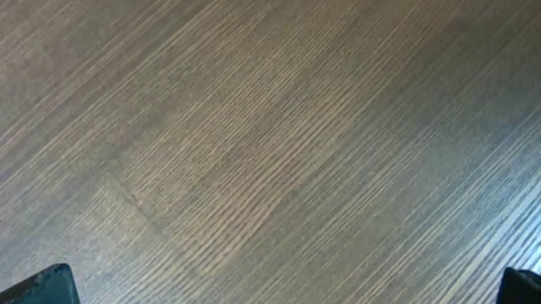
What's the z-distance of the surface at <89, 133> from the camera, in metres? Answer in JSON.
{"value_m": 0.312}
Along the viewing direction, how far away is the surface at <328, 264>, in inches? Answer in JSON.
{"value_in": 11.6}
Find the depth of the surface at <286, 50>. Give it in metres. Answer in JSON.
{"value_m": 0.314}
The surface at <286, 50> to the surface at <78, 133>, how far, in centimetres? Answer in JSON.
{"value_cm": 15.7}
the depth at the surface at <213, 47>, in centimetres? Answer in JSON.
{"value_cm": 31.7}
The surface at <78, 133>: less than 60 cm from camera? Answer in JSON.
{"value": true}
